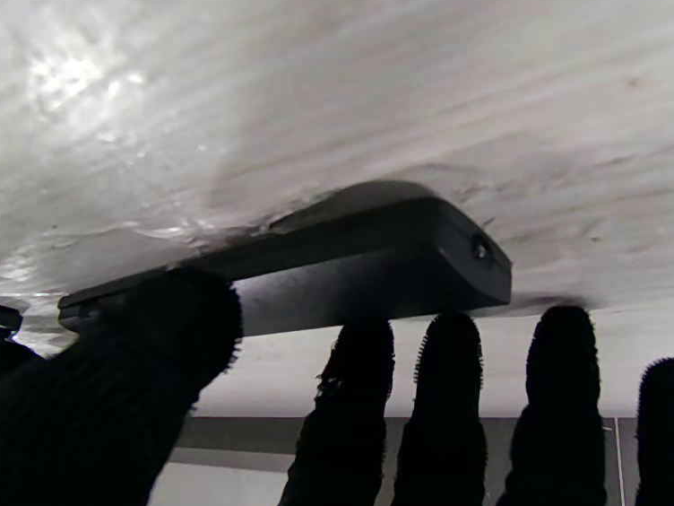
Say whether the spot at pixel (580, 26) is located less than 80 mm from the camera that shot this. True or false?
true
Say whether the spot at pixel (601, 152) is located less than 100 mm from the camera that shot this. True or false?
true
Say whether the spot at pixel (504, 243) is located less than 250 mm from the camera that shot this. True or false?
true
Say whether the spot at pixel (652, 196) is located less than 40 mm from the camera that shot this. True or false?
false
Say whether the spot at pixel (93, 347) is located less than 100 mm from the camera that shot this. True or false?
true
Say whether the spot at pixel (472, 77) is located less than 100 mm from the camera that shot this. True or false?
true
